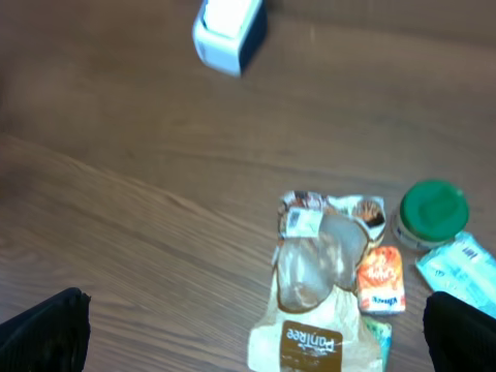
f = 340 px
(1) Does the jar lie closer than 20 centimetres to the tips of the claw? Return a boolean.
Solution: false
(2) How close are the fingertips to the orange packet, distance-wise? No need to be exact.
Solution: approx. 33 centimetres
